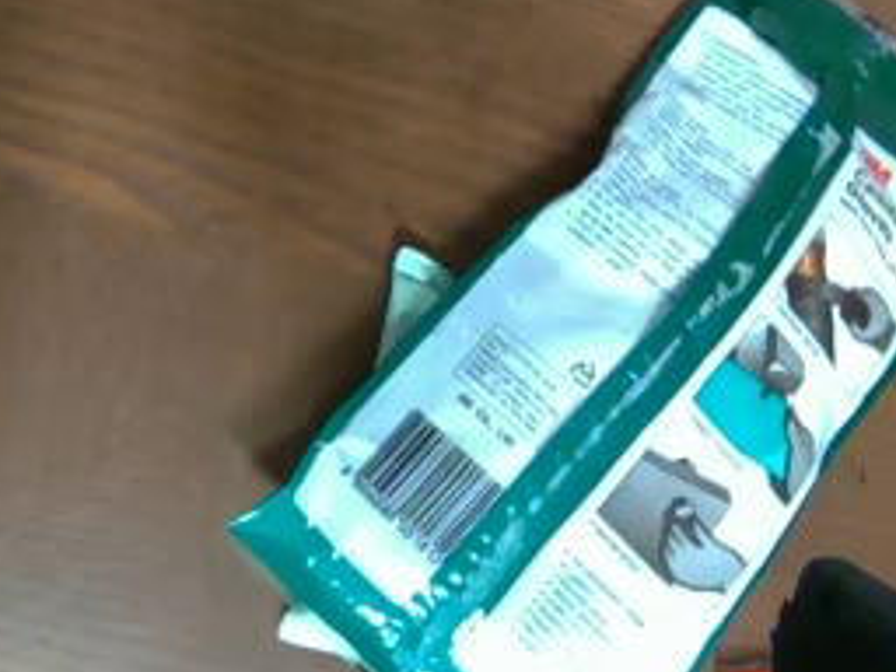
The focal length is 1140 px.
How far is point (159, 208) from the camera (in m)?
0.392
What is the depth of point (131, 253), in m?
0.388
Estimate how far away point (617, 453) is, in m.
0.349
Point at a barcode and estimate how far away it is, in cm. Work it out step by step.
Pixel: (421, 477)
Endpoints: (381, 444), (467, 526)
Size in pixels = √((467 - 381)² + (526 - 444)²) = 119 px
Actual size ≈ 3.5 cm
Depth = focal length × actual size / size in pixels = 1140 × 3.5 / 119 = 33.5 cm
